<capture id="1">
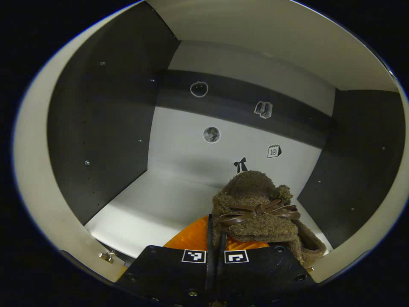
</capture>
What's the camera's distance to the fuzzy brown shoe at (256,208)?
About 11.4 cm.
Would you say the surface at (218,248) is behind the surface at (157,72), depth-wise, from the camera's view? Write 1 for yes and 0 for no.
0
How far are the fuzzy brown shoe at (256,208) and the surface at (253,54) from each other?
About 35.2 cm.
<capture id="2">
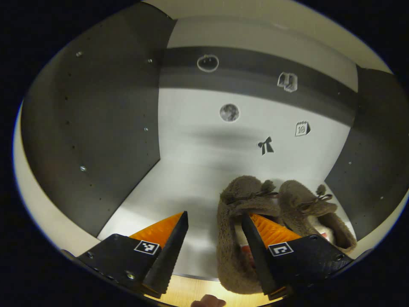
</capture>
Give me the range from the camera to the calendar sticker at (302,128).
About 22.7 cm.
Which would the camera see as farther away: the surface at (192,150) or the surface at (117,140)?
The surface at (192,150).
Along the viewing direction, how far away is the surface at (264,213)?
About 12.6 cm.
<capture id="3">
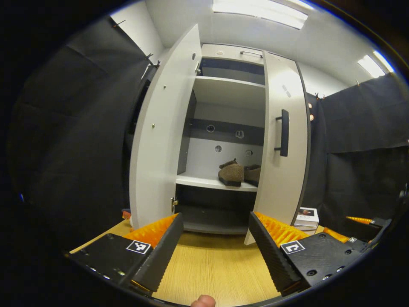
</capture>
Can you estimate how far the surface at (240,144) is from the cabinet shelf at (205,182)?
About 34.5 cm.
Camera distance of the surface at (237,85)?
About 48.1 cm.
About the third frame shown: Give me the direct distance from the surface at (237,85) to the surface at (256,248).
About 83.2 cm.
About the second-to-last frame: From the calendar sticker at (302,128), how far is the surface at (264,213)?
About 22.0 cm.
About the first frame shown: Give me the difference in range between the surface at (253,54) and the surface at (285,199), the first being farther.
About 10.6 cm.
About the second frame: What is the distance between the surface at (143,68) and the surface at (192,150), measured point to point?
About 22.5 cm.
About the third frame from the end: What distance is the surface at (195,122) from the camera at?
About 31.1 cm.
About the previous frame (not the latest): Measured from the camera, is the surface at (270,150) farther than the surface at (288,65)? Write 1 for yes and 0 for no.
1
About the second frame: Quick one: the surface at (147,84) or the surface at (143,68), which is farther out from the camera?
The surface at (147,84).
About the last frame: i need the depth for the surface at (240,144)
About 72.1 cm.
